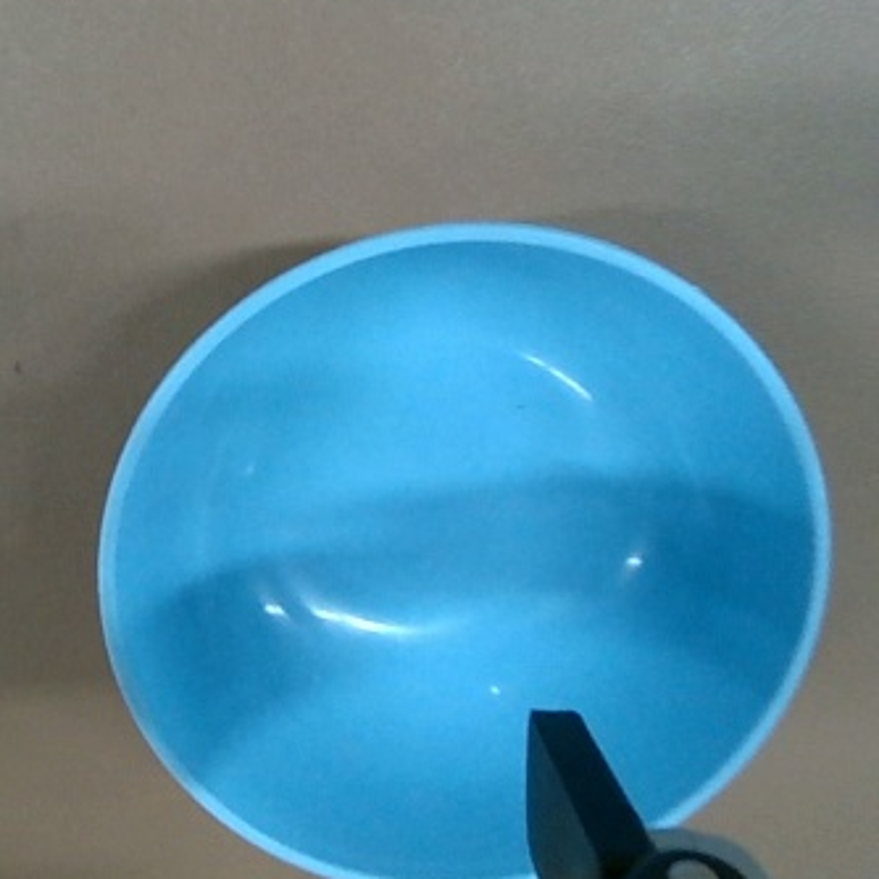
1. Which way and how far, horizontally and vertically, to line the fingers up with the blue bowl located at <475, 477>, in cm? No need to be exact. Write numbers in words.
right: five centimetres / up: three centimetres
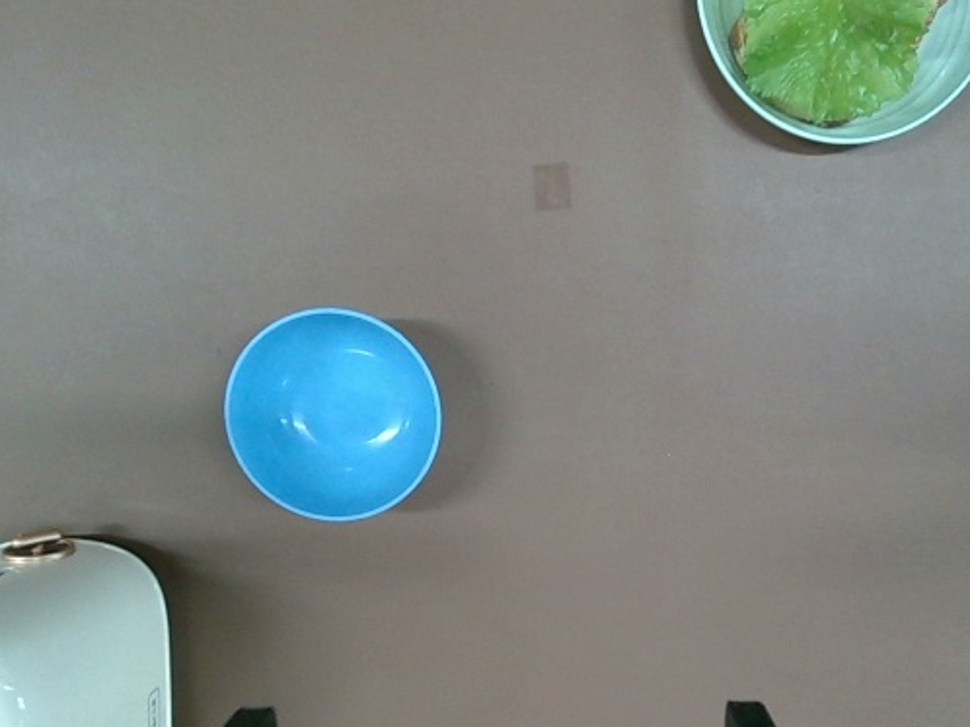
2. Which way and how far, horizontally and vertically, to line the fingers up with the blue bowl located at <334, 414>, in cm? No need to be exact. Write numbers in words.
left: fourteen centimetres / up: four centimetres
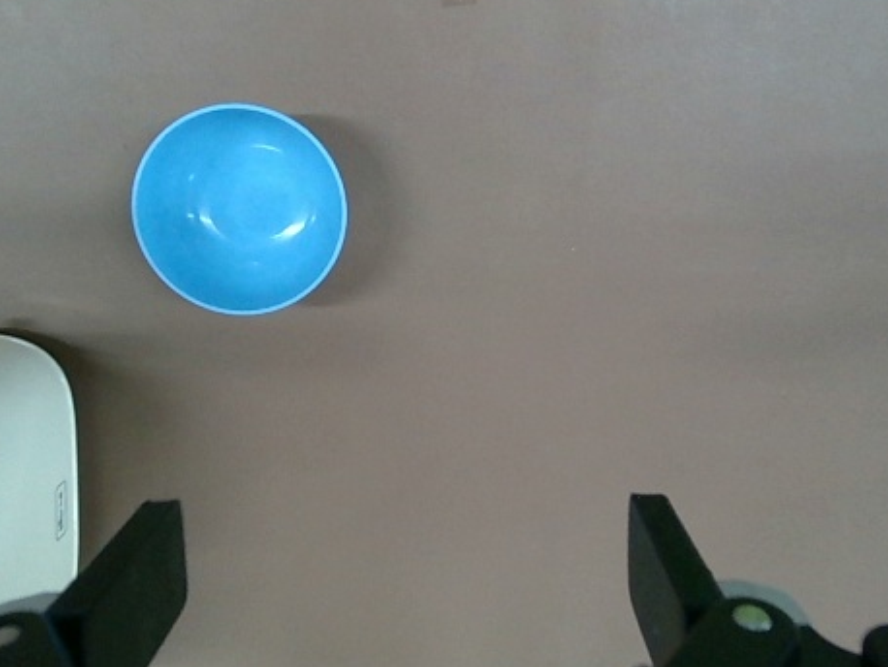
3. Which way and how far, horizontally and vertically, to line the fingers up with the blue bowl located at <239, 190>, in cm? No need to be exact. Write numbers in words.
left: fourteen centimetres / up: six centimetres
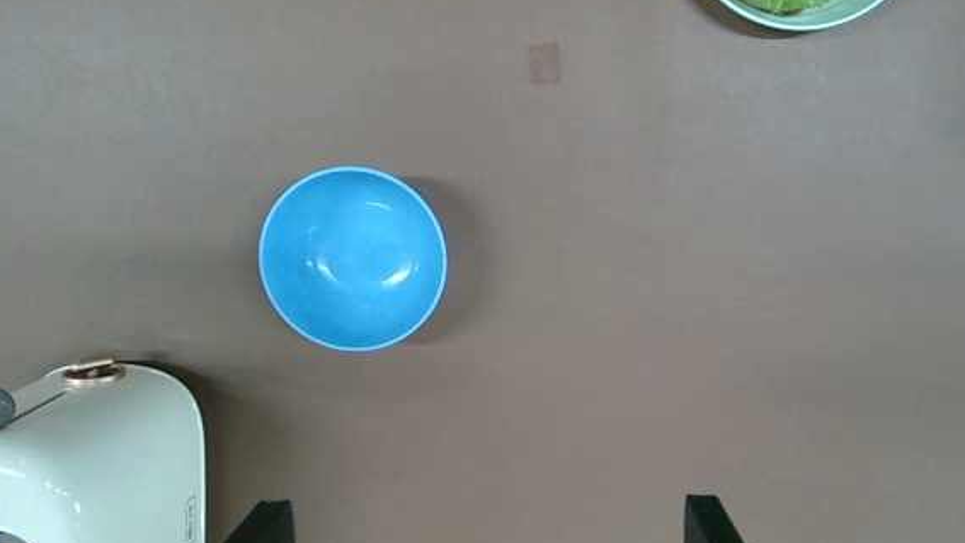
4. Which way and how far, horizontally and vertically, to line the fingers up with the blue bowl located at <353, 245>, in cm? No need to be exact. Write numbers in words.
left: thirteen centimetres / up: four centimetres
